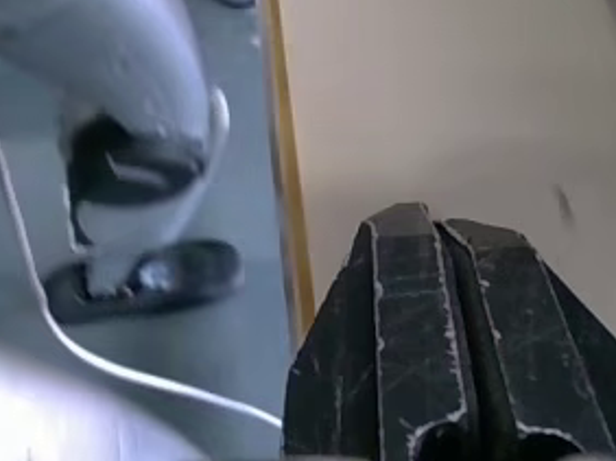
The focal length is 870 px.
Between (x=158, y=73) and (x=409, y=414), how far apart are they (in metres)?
0.439

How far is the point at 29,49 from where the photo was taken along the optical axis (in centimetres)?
42.4

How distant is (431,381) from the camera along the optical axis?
64 millimetres

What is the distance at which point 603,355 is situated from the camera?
0.229 ft

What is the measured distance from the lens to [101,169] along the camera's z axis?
606 mm

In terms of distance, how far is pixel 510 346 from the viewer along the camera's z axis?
0.224 feet

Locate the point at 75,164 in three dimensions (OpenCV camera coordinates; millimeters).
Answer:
(-165, -47, 624)

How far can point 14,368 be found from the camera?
1.011 ft

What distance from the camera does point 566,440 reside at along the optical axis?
0.198 ft

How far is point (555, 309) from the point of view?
0.073 meters

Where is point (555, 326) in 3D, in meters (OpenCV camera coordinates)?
(0.021, 0.008, 0.071)

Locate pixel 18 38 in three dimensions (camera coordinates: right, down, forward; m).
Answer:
(-0.137, -0.092, 0.415)

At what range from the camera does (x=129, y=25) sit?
43.3 cm
